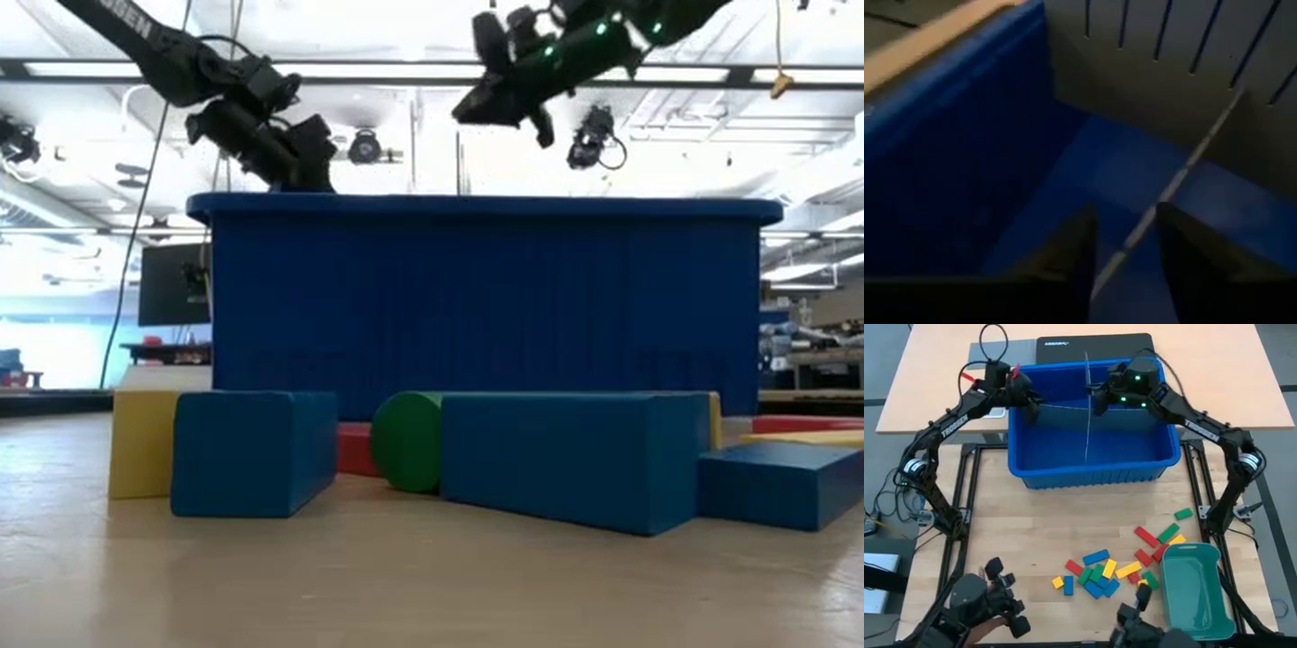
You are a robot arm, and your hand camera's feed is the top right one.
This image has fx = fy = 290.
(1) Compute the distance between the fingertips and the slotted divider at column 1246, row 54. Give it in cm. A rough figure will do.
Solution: about 15 centimeters
